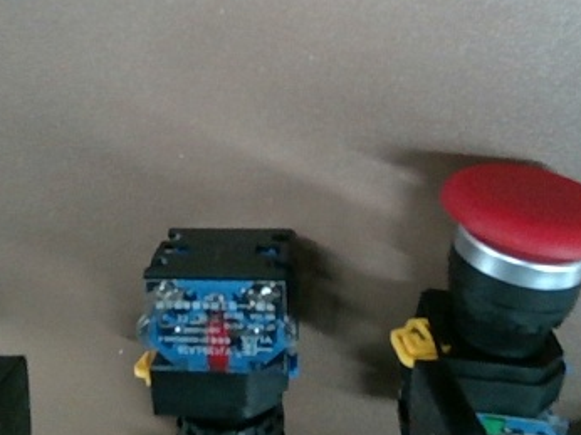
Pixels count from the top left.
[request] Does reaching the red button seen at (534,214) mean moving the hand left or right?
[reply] It's right for the red button seen at (534,214).
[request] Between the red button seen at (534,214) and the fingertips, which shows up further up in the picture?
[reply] The red button seen at (534,214) is further up in the picture.
